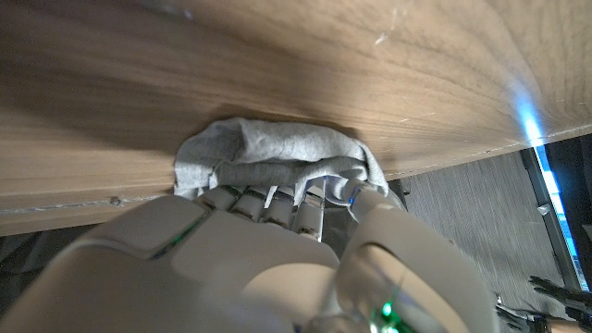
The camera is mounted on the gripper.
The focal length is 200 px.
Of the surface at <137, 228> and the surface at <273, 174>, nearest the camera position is the surface at <137, 228>.
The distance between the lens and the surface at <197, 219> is 7.0 centimeters.
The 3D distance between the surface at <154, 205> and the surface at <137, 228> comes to 0.9 centimeters.
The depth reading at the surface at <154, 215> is 6.5 centimeters.
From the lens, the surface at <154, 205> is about 6.7 centimeters away.
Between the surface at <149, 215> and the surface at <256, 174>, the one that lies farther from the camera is the surface at <256, 174>.
